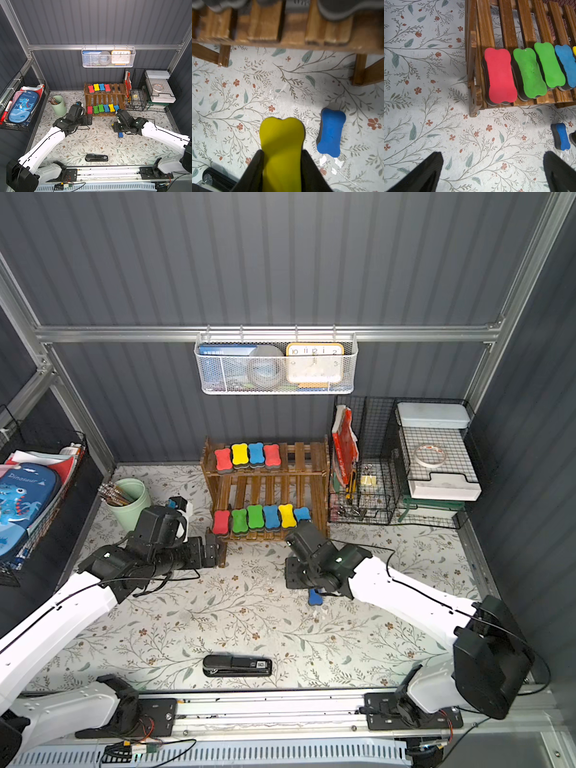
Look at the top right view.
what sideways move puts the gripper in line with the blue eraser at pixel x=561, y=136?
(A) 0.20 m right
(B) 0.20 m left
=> A
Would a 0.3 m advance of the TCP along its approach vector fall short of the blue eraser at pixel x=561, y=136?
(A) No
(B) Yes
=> A
